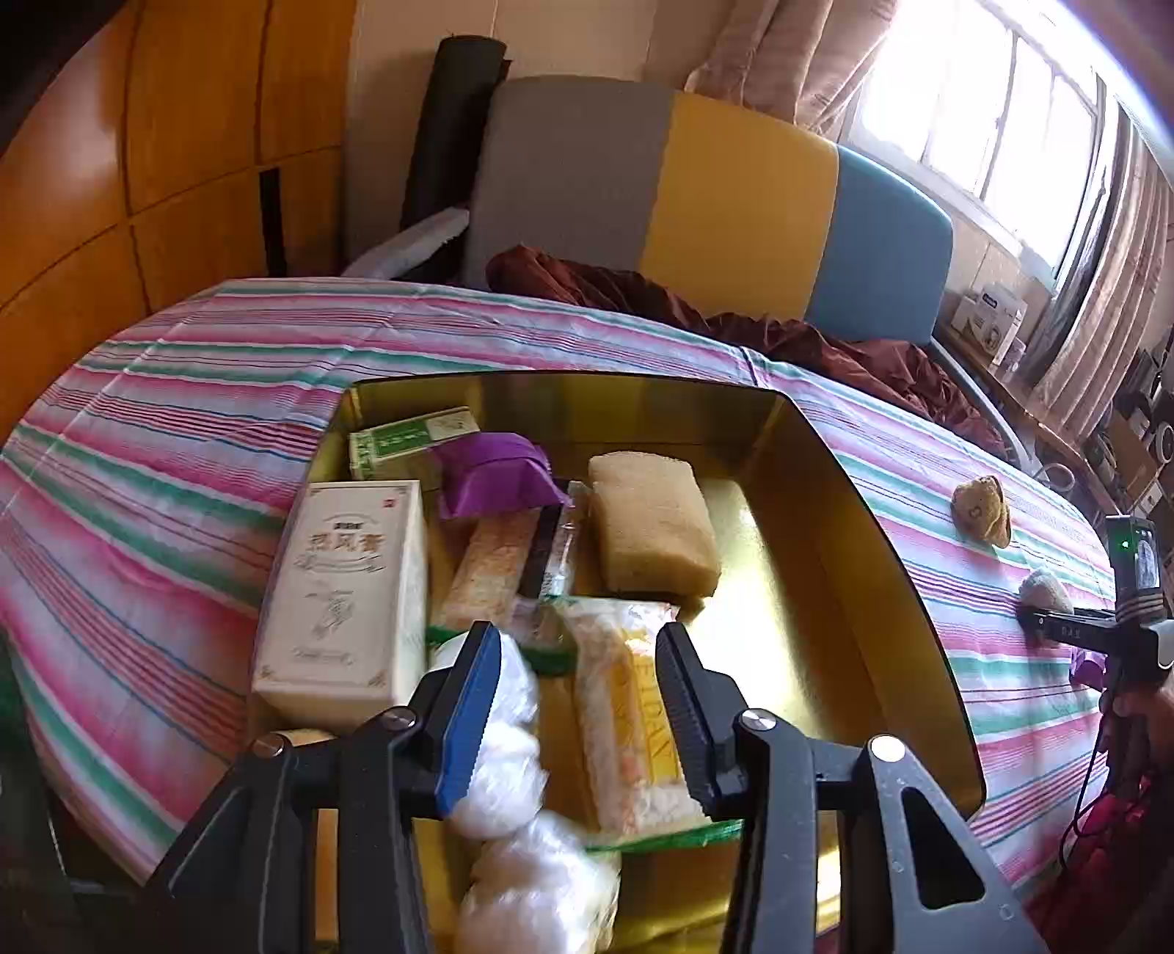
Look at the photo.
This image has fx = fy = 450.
> 2.8 centimetres wide hole, the purple packet located at (x=491, y=472) pass or not
A. No B. Yes
A
> What's the camera's distance to the purple packet located at (x=491, y=472)?
A. 9 centimetres B. 39 centimetres C. 19 centimetres
C
> How far away does the gold tray located at (x=817, y=621) sit from the point where this was shot?
A. 93 centimetres B. 44 centimetres C. 21 centimetres
C
